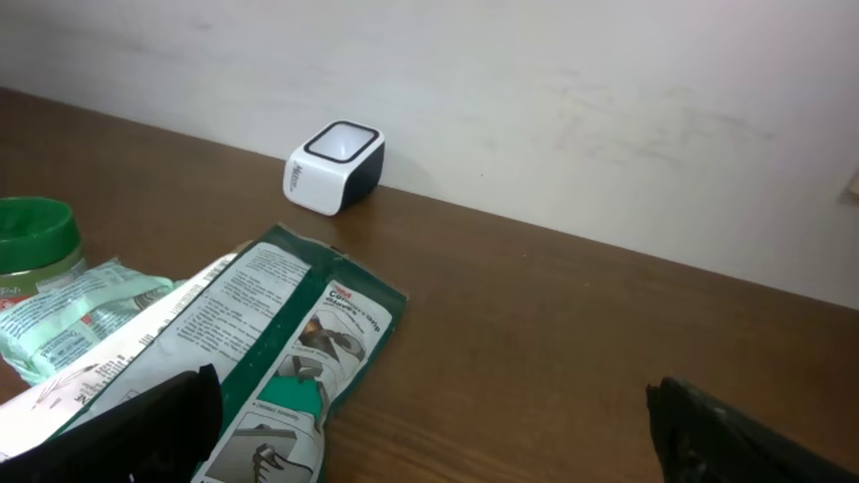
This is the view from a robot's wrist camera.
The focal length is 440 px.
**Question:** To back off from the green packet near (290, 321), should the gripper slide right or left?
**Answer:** right

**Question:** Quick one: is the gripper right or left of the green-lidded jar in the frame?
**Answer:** right

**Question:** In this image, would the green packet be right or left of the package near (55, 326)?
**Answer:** right

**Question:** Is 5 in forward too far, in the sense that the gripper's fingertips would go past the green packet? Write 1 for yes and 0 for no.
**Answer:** 0

